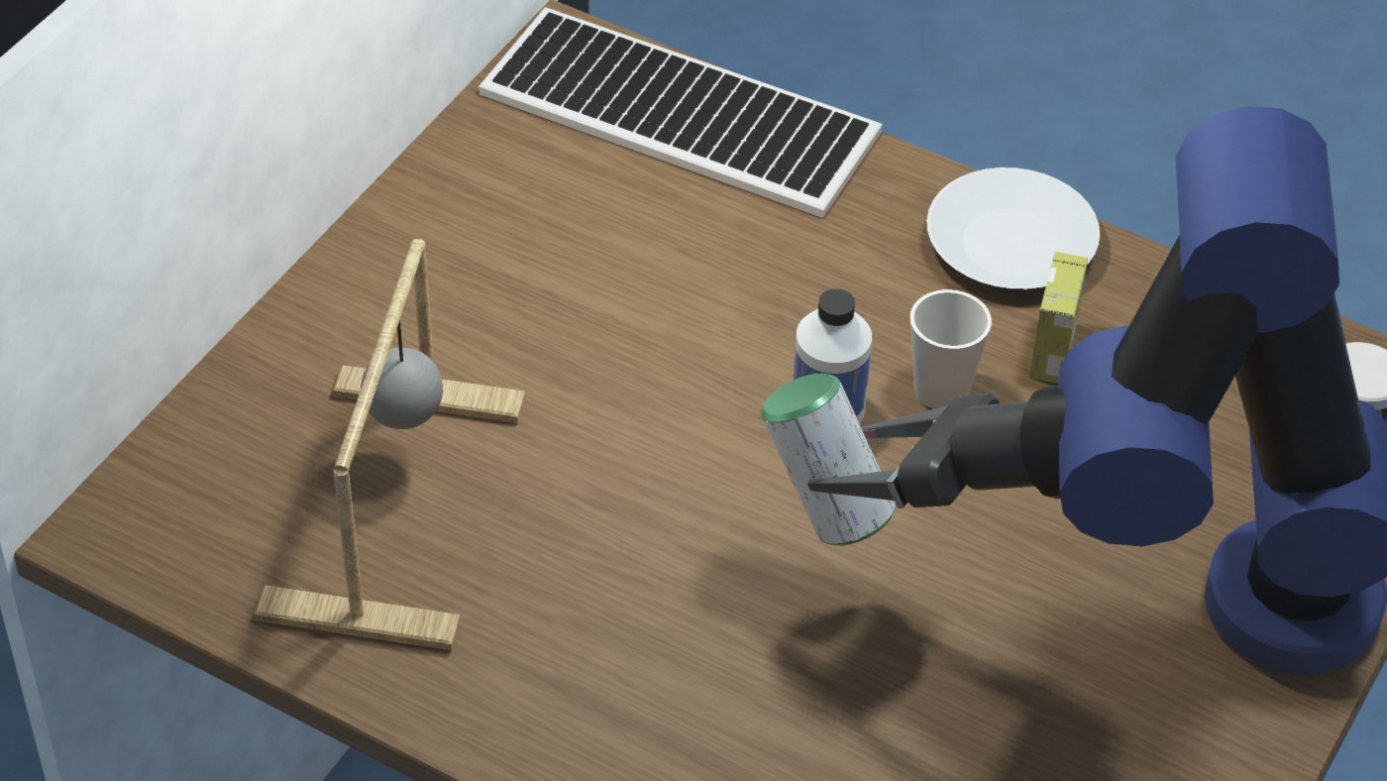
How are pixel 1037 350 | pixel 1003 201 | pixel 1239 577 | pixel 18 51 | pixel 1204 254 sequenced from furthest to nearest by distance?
pixel 1003 201 > pixel 1037 350 > pixel 1239 577 > pixel 18 51 > pixel 1204 254

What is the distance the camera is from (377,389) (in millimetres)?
2280

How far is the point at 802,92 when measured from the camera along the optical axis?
3794mm

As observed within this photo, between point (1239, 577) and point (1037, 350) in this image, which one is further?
point (1037, 350)

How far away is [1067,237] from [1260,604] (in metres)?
0.452

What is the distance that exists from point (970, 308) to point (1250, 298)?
1.541ft

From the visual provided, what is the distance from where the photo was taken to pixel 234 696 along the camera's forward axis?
2.767 meters

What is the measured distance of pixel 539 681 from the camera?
2.223 metres

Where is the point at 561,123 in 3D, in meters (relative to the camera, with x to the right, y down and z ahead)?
(-0.124, -0.249, 2.653)

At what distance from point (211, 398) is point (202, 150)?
0.749ft

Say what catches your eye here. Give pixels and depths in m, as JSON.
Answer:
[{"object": "plate", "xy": [1011, 226], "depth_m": 2.570}, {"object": "cup", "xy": [947, 345], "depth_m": 2.353}]

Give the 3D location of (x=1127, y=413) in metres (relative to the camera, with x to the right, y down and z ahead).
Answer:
(0.301, 0.016, 1.967)

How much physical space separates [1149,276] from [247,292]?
2.621ft

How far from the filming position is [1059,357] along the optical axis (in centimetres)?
242.2

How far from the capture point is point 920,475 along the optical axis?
2080 mm

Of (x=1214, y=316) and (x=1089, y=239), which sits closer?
(x=1214, y=316)

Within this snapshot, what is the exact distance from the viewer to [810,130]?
2.632 meters

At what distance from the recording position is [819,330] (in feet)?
7.657
